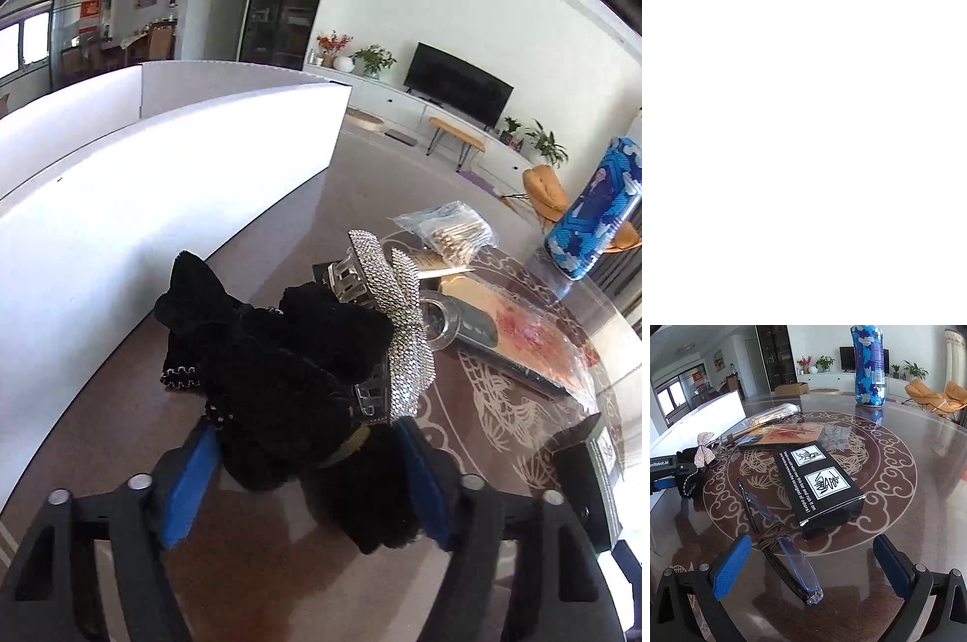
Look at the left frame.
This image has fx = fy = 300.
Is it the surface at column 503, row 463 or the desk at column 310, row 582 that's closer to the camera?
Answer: the desk at column 310, row 582
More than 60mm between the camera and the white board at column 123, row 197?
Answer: yep
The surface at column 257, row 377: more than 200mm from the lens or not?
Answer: nope
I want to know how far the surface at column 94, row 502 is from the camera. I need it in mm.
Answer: about 56mm
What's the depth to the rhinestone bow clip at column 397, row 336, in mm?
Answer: about 122mm
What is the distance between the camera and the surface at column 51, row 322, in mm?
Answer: about 83mm
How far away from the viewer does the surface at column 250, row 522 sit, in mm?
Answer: about 106mm
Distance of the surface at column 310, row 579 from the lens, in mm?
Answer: about 96mm
